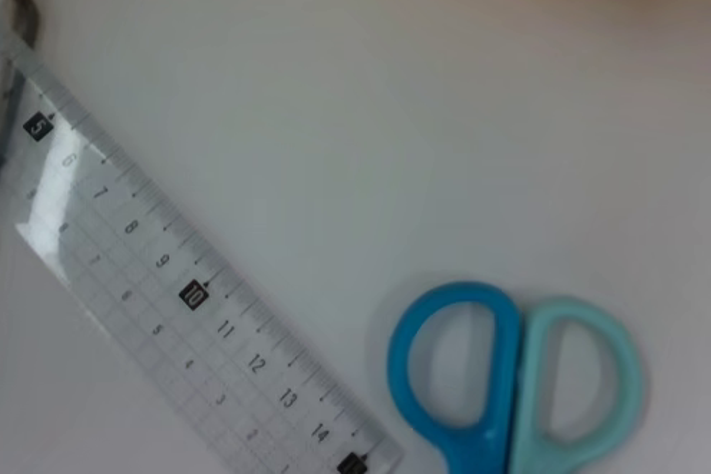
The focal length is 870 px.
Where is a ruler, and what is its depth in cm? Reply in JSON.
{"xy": [231, 367], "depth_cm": 18.6}
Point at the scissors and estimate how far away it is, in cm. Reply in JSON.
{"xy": [505, 444], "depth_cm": 17.8}
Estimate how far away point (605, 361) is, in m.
0.186
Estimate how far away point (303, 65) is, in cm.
19.6
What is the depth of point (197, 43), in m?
0.198
